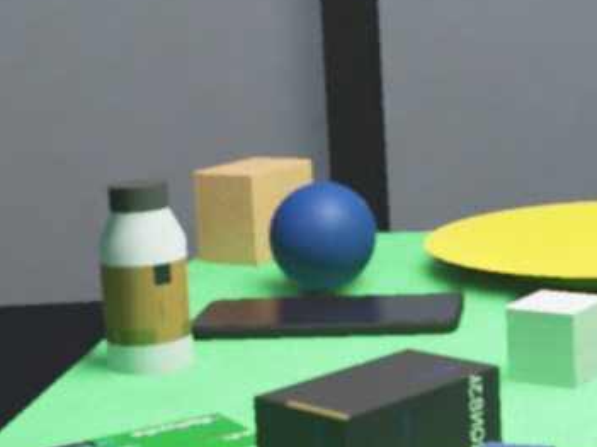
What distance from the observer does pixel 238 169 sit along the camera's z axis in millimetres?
1081

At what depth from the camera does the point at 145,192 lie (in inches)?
31.34

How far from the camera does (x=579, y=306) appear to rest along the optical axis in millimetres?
732

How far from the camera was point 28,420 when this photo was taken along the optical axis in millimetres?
739

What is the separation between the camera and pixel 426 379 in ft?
2.035

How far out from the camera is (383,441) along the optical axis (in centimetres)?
59.3

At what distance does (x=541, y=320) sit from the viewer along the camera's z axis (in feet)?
2.395

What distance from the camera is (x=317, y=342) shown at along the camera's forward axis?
0.847m
